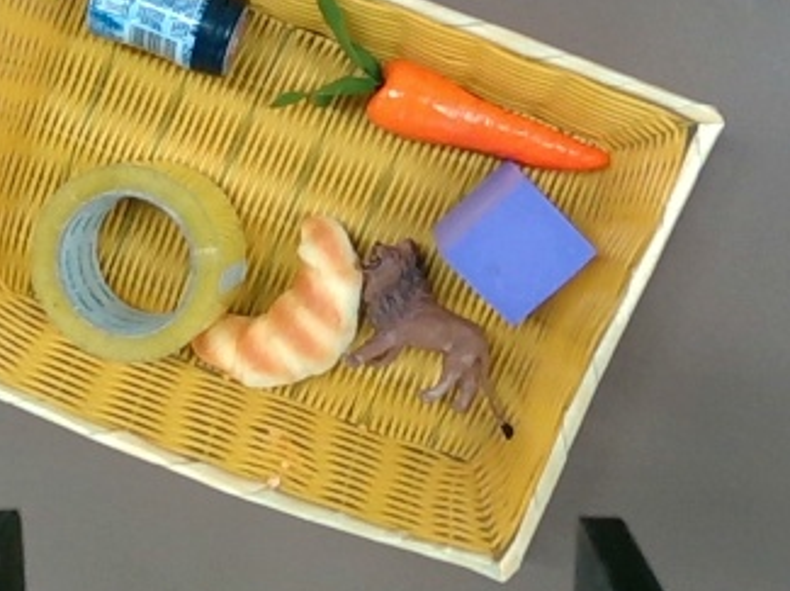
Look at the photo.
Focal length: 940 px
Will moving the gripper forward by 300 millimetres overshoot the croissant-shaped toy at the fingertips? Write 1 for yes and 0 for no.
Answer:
0
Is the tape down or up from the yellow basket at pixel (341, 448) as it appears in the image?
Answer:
Up
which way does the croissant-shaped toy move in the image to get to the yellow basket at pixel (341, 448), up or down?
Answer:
Down
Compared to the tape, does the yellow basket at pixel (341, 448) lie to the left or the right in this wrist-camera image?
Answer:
Right
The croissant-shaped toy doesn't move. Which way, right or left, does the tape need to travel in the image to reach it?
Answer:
Right
